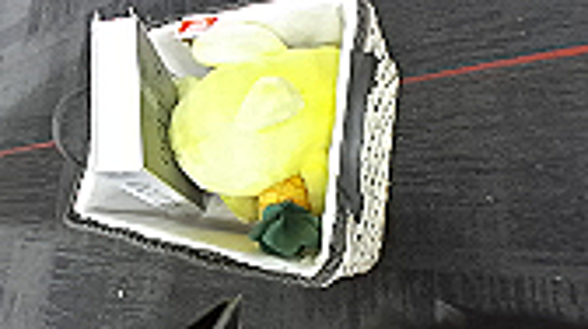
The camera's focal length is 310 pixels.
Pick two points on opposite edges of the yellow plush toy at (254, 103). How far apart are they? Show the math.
Actual size ≈ 23.7 cm
Edges: (241, 217), (263, 30)
Apparent size = sqrt((263 - 241)^2 + (217 - 30)^2) = 188 px
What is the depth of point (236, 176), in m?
0.328
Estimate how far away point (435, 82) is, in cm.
39.9
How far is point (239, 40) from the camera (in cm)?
34.5
